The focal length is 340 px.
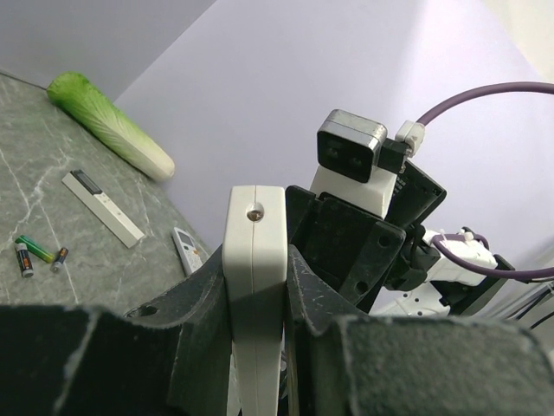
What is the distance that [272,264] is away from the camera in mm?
96

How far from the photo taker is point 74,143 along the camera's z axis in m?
0.650

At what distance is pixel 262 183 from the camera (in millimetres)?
847

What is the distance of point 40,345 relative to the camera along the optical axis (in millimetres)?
32

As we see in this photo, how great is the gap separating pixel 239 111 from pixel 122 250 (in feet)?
1.512

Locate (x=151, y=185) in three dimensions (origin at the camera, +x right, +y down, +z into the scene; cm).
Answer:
(-29.9, -6.1, 81.6)

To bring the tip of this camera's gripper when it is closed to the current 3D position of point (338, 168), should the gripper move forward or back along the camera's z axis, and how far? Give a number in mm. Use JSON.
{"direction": "forward", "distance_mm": 86}

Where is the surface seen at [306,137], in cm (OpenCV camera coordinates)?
(7.6, -17.8, 82.8)

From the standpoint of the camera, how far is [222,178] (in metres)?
0.859

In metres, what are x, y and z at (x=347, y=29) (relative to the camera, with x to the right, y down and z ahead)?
(0.172, -0.432, 0.806)

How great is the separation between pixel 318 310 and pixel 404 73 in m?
0.854

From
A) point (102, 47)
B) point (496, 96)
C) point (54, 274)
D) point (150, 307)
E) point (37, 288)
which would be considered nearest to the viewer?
point (150, 307)

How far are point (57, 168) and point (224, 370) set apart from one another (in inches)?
22.47

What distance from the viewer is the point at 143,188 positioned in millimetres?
761

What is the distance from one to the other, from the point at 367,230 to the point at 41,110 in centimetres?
68.1

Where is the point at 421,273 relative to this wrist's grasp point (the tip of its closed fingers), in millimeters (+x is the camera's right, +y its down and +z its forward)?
(162, 50, 211)

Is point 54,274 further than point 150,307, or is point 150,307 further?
point 54,274

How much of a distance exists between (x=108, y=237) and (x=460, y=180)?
0.777 metres

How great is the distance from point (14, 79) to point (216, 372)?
77.9cm

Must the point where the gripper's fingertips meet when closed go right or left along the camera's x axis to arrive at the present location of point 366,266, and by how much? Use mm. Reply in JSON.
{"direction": "right", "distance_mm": 65}

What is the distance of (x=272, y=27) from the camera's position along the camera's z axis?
2.702 ft

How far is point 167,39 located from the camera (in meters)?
0.839

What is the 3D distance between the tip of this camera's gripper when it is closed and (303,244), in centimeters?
9.5

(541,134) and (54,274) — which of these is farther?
(541,134)

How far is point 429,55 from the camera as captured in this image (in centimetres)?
79.4

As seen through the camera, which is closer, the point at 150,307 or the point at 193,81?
the point at 150,307

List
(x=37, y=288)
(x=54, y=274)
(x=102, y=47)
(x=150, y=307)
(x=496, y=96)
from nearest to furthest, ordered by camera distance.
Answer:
(x=150, y=307) → (x=37, y=288) → (x=54, y=274) → (x=102, y=47) → (x=496, y=96)
